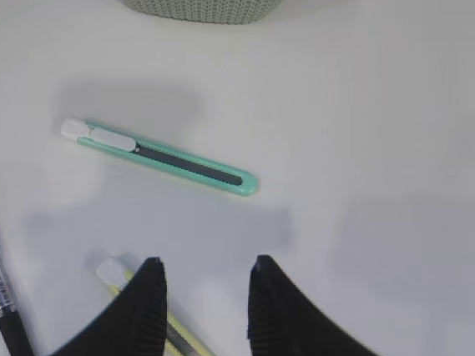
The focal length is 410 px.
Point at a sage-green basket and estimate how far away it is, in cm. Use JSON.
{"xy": [240, 14], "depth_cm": 27.8}
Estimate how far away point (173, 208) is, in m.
0.258
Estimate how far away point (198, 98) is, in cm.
28.0
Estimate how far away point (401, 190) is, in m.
0.265
